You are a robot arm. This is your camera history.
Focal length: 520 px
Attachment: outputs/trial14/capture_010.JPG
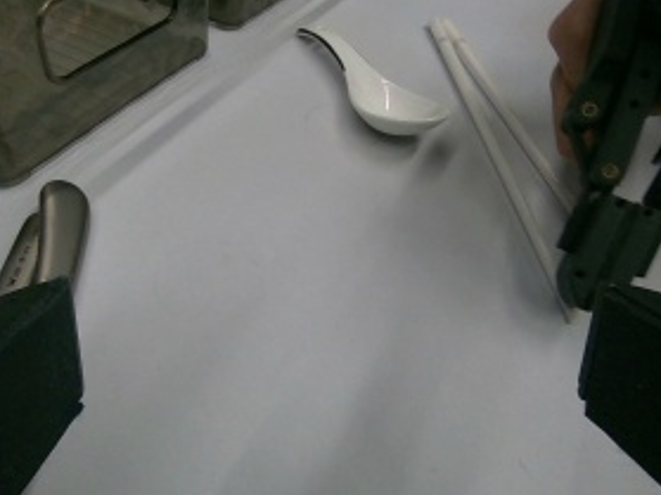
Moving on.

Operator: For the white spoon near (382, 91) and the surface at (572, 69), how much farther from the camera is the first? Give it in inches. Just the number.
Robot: 3.0
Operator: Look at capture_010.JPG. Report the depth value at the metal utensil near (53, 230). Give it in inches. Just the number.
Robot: 7.1
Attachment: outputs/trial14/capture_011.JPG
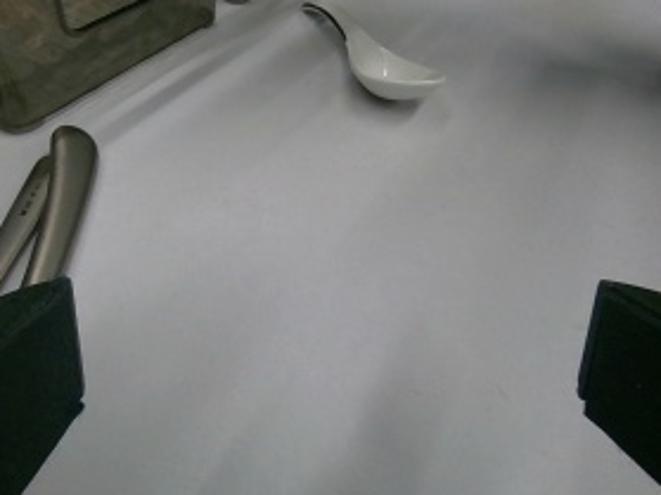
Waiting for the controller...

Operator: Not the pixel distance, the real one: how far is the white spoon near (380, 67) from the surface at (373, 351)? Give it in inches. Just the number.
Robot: 6.7
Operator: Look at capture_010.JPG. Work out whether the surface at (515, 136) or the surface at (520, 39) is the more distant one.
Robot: surface at (520, 39)
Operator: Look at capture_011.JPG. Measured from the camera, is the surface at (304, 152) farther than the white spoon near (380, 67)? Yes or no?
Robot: no
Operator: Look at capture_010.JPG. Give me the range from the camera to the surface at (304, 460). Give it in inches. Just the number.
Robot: 5.9
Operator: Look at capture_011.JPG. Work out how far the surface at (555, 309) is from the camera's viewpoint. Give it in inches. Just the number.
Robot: 7.9
